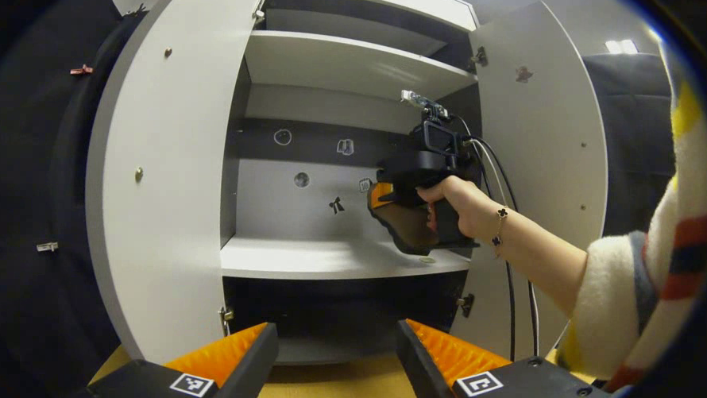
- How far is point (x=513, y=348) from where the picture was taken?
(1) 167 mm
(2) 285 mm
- (2) 285 mm
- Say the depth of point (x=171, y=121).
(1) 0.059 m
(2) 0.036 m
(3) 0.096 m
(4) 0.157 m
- (4) 0.157 m
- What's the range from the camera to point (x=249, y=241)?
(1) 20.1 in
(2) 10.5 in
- (1) 20.1 in
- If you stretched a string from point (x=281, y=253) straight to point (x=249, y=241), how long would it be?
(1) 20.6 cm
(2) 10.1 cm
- (2) 10.1 cm
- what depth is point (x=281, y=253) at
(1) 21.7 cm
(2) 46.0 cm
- (2) 46.0 cm
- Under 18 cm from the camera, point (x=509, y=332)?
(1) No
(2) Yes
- (1) No
